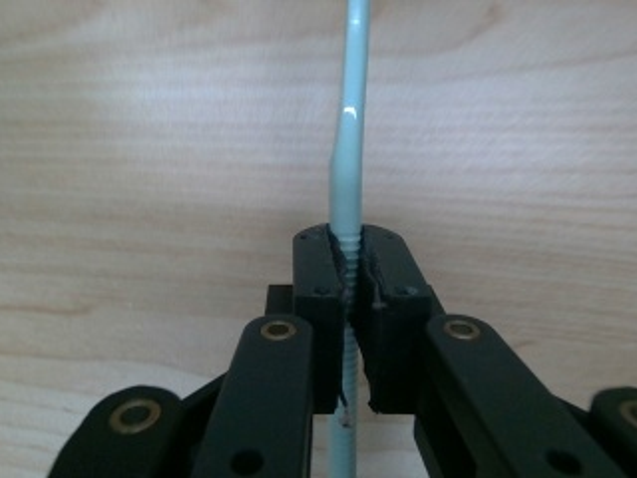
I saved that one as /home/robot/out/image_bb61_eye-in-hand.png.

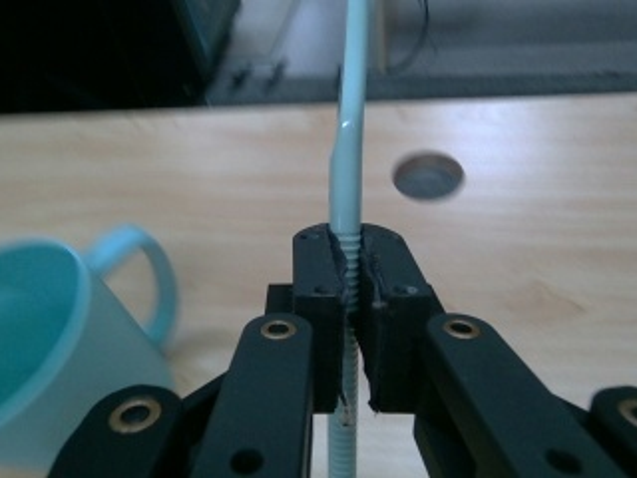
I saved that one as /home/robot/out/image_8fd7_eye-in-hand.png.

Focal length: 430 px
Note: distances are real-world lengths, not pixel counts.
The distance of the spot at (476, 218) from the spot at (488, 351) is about 224 mm.
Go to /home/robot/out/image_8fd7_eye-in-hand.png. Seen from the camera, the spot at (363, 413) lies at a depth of 214 mm.
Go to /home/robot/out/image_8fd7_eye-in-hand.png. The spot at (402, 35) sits 1615 mm from the camera.
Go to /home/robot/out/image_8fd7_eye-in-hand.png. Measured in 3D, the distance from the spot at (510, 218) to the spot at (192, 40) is 1487 mm.
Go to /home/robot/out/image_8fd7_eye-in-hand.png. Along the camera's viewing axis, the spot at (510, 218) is 272 mm out.
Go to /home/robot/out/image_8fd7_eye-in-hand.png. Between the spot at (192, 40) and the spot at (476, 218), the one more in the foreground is the spot at (476, 218).
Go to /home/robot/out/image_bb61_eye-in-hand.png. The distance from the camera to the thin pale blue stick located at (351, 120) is 120 mm.
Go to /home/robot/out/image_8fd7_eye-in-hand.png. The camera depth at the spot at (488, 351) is 66 mm.
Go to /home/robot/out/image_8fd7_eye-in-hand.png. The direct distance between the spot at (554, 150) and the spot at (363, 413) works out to 221 mm.
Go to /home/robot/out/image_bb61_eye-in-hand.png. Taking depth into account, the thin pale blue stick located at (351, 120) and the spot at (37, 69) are 94 mm apart.
